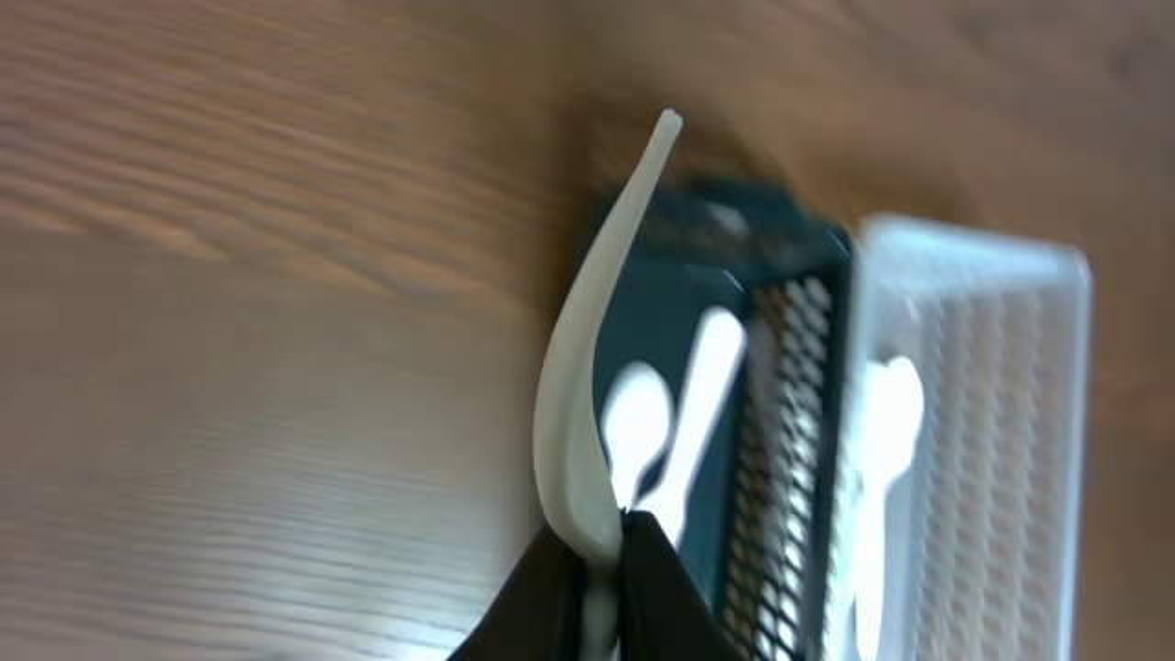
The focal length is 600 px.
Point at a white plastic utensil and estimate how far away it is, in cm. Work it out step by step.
Position in the image: (637, 406)
Edge pixels: (637, 362), (637, 494)
Size in the image = 494 - 362 = 132 px
Actual size ≈ 7.1 cm
Distance = focal length × actual size / size in the image = 600 × 7.1 / 132 = 32.3 cm
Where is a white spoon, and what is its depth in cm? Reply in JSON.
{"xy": [891, 406], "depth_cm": 35.0}
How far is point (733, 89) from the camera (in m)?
0.35
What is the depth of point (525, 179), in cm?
31.9
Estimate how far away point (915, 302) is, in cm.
37.4
